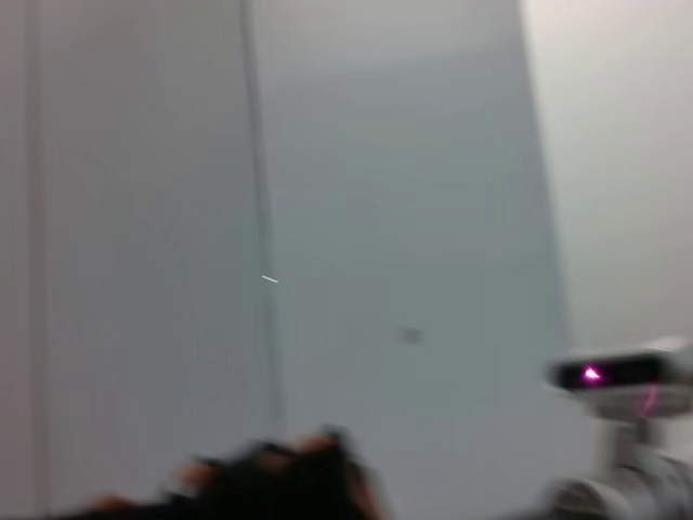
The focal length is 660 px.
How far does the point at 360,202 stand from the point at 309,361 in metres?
0.240

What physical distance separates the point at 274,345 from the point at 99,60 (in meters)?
0.441

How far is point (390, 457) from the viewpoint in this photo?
902 millimetres

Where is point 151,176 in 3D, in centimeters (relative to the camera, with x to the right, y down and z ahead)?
(-22.5, -10.4, 79.0)

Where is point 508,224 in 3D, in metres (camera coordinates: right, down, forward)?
(0.228, -0.052, 0.893)

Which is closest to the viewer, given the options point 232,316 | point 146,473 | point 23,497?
point 23,497

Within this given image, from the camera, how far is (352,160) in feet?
3.144

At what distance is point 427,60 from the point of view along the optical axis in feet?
3.098

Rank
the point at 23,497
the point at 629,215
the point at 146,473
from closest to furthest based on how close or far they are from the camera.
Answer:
the point at 23,497 → the point at 146,473 → the point at 629,215

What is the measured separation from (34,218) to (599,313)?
1470 millimetres

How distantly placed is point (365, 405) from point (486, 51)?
0.521 meters

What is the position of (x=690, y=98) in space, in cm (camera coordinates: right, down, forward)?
(92.9, -43.9, 176.4)

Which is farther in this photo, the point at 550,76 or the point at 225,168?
the point at 550,76

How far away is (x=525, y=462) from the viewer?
0.859m

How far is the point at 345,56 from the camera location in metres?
0.979

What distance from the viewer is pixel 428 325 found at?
2.969ft

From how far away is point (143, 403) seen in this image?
756 millimetres

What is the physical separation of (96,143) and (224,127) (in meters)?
0.233

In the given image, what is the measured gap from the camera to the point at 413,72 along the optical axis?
3.111ft

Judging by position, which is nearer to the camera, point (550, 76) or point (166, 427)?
point (166, 427)

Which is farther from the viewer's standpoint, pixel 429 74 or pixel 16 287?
pixel 429 74

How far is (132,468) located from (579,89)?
61.71 inches

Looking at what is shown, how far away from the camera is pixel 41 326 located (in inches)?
26.64
